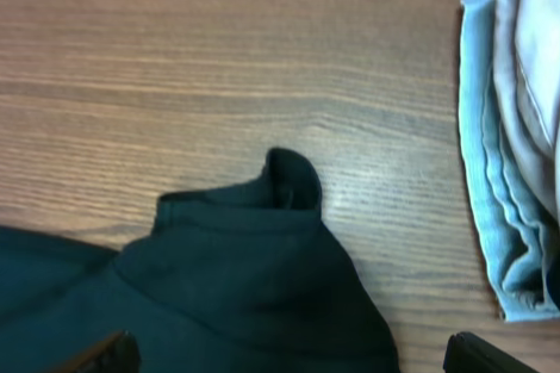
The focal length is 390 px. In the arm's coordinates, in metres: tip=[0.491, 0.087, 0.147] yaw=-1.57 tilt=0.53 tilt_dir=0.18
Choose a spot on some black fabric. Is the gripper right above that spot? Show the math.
Black fabric: at (235, 294)
Going straight down, the gripper lands at: (315, 288)
Offset right in the image ≈ -0.049 m
Offset up in the image ≈ -0.005 m
Image right, in the arm's axes = (cos(yaw), sin(yaw)) = (cos(-1.57), sin(-1.57)) = (0.001, -1.000)
Image up, in the arm's axes = (-sin(yaw), cos(yaw)) = (1.000, 0.001)
Move = offset right × image right + offset up × image up = -0.049 × (0.001, -1.000) + (-0.005) × (1.000, 0.001) = (-0.005, 0.049) m
Goal = tip + move = (0.491, 0.087) + (-0.005, 0.049) = (0.486, 0.136) m
Length of the move = √((-0.005)² + 0.049²) = 0.049 m
Lined up (within 0.02 m)? 0.049 ≥ 0.02, so no
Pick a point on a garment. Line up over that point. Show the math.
Garment: at (517, 234)
Going straight down, the gripper lands at: (315, 288)
Offset right in the image ≈ 0.114 m
Offset up in the image ≈ 0.033 m
Image right, in the arm's axes = (cos(yaw), sin(yaw)) = (cos(-1.57), sin(-1.57)) = (0.001, -1.000)
Image up, in the arm's axes = (-sin(yaw), cos(yaw)) = (1.000, 0.001)
Move = offset right × image right + offset up × image up = 0.114 × (0.001, -1.000) + 0.033 × (1.000, 0.001) = (0.033, -0.114) m
Goal = tip + move = (0.491, 0.087) + (0.033, -0.114) = (0.524, -0.027) m
Length of the move = √(0.033² + (-0.114)²) = 0.119 m
Lined up to begin with (within 0.02 m)? 0.119 ≥ 0.02, so no
